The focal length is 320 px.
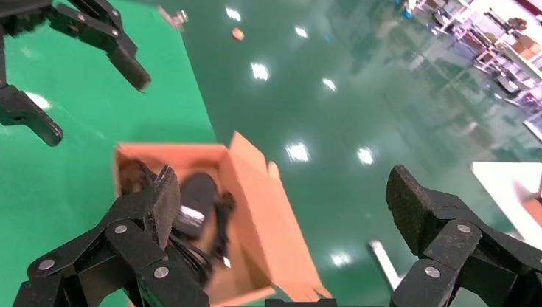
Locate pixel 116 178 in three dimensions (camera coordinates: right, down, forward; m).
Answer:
(-0.219, 0.036, 0.446)

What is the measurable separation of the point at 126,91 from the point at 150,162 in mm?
185

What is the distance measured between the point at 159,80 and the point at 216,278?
41.8 cm

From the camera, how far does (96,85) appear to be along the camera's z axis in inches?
22.21

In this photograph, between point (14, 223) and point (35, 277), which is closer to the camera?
point (35, 277)

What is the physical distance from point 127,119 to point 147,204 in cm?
49.4

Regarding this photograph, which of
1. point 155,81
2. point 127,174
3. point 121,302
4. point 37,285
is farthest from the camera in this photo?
point 155,81

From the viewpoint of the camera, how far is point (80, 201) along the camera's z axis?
0.426 meters

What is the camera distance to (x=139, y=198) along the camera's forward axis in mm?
116

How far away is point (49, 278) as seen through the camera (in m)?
0.080

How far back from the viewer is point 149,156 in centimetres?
48.2

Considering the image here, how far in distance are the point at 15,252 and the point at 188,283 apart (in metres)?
0.399

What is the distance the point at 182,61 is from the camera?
739 millimetres

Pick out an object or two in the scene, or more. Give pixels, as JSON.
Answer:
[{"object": "box", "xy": [256, 218]}]

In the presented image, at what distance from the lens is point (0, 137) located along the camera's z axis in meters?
0.425

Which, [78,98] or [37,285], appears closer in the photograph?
[37,285]

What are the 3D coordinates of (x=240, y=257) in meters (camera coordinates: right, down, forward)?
(-0.047, 0.159, 0.493)

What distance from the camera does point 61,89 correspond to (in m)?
0.520
